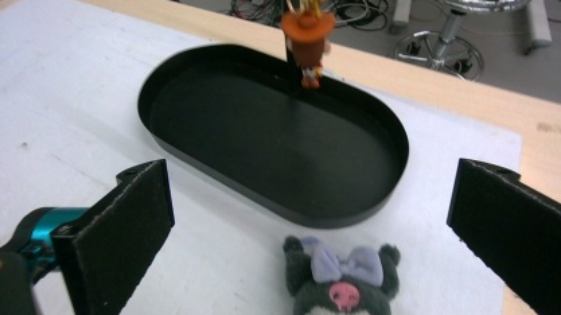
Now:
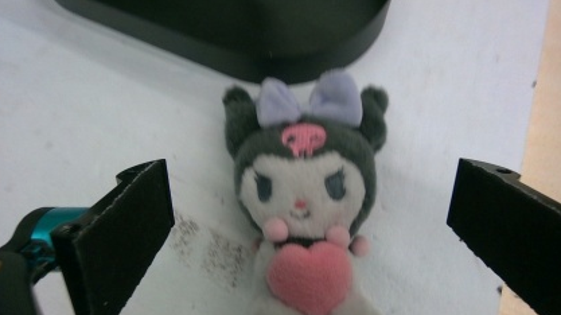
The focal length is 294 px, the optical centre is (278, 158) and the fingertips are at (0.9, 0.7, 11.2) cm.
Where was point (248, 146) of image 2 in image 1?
[306, 294]
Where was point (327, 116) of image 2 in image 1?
[359, 277]
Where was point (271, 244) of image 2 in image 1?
out of view
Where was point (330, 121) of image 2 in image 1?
[361, 282]
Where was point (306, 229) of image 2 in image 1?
out of view
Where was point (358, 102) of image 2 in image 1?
[380, 269]
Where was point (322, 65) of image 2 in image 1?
[352, 219]
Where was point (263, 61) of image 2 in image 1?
[309, 213]
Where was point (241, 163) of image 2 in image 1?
[302, 308]
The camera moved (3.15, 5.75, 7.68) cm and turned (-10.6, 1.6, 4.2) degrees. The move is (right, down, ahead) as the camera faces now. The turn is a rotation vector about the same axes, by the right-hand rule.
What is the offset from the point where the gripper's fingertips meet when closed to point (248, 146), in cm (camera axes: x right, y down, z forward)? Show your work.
Same point in image 1: (306, 294)
Lens distortion: small
Corrected for the turn = (306, 294) rotated by (10.6, -1.6, -4.2) degrees = (304, 230)
Shift in y = 230 − 146 = 84 px
Pixels from centre = 230 − 158 = 72 px
Depth = (focal length × move down − pixels from centre × move ahead) / shift = (294 × 5.75 − 72 × 7.68) / 84 = (1690.5 − 552.96) / 84 = 1137.54 / 84 = 13.5 cm
Right of the camera = (x − centre x) × depth / focal length = (248 − 278) × 13.5 / 294 = -1.4 cm
Down from the camera = (y − centre y) × depth / focal length = (146 − 158) × 13.5 / 294 = -0.6 cm
Offset = (right, down, depth) − fingertips = (-1.4, -0.6, 13.5) − (0.9, 0.7, 11.2) = (-2.3, -1.3, 2.3) cm
If I closed now, would that point be between the fingertips? no
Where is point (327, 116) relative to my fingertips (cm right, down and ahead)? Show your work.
Same point in image 1: (359, 277)
Lens distortion: small
Corrected for the turn = (359, 277) rotated by (10.6, -1.6, -4.2) degrees = (352, 211)
Shift in y = 211 − 116 = 95 px
Pixels from centre = 211 − 158 = 53 px
Depth = (focal length × move down − pixels from centre × move ahead) / shift = (294 × 5.75 − 53 × 7.68) / 95 = (1690.5 − 407.04) / 95 = 1283.46 / 95 = 13.5 cm
Right of the camera = (x − centre x) × depth / focal length = (327 − 278) × 13.5 / 294 = 2.2 cm
Down from the camera = (y − centre y) × depth / focal length = (116 − 158) × 13.5 / 294 = -1.9 cm
Offset = (right, down, depth) − fingertips = (2.2, -1.9, 13.5) − (0.9, 0.7, 11.2) = (1.3, -2.6, 2.3) cm
If I closed now, would that point be between the fingertips? no
